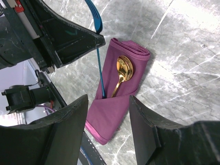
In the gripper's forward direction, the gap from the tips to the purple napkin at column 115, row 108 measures 55 millimeters.
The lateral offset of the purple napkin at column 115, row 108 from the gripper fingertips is 11 millimeters right.
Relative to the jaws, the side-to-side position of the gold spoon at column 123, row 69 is 24 millimeters right.
